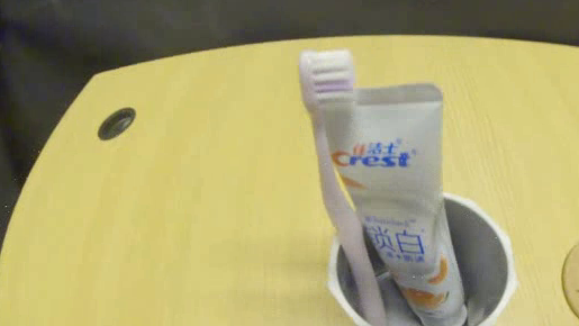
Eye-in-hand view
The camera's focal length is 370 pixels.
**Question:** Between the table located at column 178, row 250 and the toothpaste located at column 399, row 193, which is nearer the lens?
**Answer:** The toothpaste is closest.

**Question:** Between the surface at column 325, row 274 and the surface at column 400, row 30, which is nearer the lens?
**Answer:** The surface at column 325, row 274 is closest.

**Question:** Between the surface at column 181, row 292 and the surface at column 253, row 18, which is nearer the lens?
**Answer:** The surface at column 181, row 292 is closest.

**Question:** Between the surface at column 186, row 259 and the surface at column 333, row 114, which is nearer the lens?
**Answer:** The surface at column 333, row 114 is closest.

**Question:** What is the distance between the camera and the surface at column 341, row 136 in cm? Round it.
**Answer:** It's about 11 centimeters away.

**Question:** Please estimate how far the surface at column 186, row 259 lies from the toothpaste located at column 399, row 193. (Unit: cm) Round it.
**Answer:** Around 23 centimeters.

